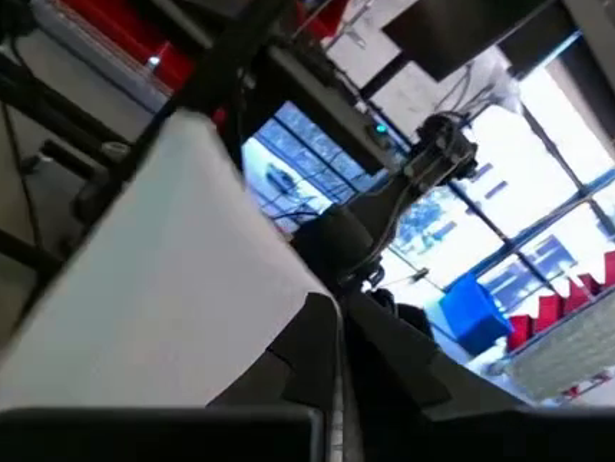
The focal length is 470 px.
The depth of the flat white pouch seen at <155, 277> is 159 mm.
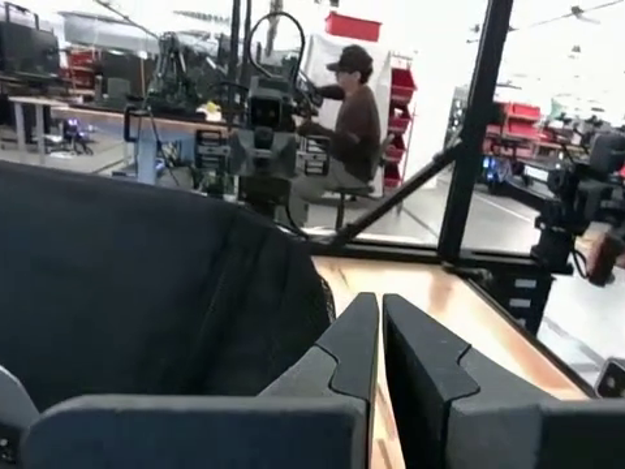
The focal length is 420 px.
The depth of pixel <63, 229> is 224 mm.
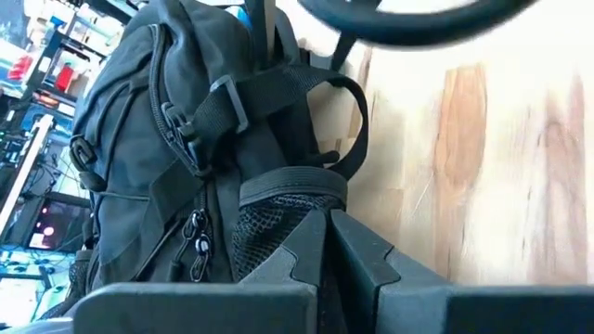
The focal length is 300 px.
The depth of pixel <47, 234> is 2604 mm.
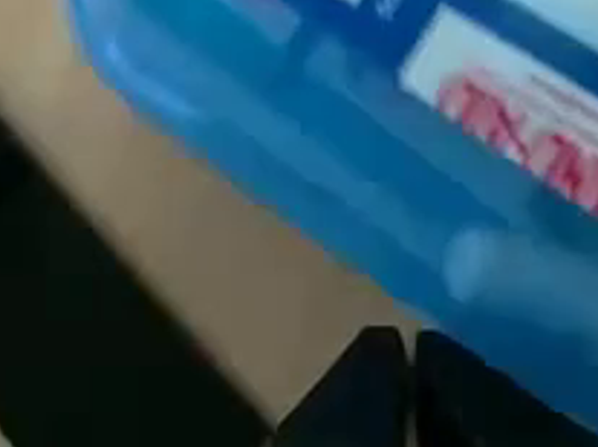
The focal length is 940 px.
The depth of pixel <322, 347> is 110 mm.
